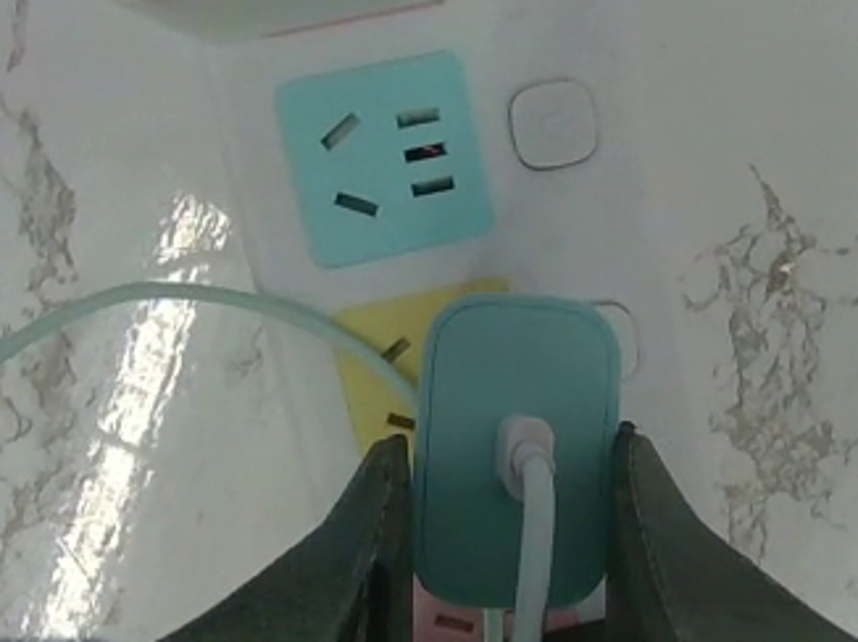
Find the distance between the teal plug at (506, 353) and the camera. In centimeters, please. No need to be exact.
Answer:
14 cm
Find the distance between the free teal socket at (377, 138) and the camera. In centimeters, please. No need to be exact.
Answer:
19 cm
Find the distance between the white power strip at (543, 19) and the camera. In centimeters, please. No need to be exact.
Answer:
22 cm
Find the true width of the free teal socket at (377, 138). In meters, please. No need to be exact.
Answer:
0.03 m
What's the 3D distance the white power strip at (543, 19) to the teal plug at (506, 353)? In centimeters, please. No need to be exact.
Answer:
10 cm
